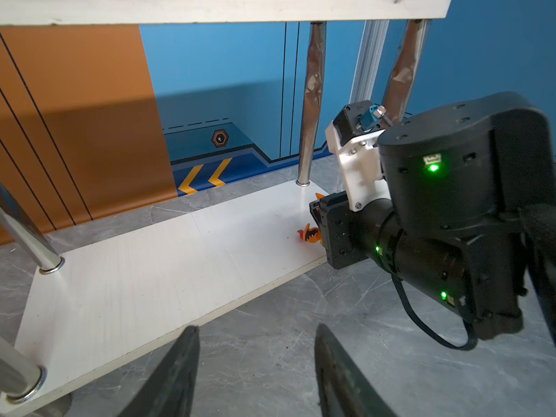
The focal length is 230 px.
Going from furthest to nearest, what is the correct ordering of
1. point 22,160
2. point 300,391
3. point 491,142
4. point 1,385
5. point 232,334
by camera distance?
point 22,160, point 232,334, point 300,391, point 1,385, point 491,142

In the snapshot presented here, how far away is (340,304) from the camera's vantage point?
0.38 metres

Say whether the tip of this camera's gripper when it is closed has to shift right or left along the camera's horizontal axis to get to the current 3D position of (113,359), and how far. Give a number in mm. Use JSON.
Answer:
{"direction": "left", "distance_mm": 165}

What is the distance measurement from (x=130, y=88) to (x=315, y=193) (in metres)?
0.43

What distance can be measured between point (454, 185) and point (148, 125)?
54.7cm

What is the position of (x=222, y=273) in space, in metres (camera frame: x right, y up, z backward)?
(-0.080, -0.086, -0.327)

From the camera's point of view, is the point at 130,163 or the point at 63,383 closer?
the point at 63,383

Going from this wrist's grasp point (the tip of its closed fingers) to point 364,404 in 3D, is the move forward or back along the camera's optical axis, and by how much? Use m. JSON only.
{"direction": "back", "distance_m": 0.030}

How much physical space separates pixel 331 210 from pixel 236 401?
0.769 feet

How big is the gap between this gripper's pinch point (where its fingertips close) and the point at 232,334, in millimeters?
268

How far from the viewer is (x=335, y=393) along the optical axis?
3.09 inches

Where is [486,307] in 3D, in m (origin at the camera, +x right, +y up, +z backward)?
(0.127, -0.056, -0.158)

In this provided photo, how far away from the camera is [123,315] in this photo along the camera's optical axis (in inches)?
10.66

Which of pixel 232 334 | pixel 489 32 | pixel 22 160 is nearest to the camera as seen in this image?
pixel 232 334

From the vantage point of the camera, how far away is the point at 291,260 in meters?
0.35

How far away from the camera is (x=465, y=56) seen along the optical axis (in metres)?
0.53

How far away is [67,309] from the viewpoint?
0.27 metres

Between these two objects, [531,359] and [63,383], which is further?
[531,359]

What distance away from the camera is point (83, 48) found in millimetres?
377

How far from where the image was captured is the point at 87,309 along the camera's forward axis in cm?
27.2

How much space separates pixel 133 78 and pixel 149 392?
1.769 ft

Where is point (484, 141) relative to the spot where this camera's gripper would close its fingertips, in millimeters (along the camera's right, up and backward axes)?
(111, 80, -30)

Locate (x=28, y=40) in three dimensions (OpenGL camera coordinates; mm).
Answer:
(-406, 256, -337)

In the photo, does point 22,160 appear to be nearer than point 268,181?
Yes

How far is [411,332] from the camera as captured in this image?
354mm

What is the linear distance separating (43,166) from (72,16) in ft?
1.59

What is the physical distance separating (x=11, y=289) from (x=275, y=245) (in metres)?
0.45
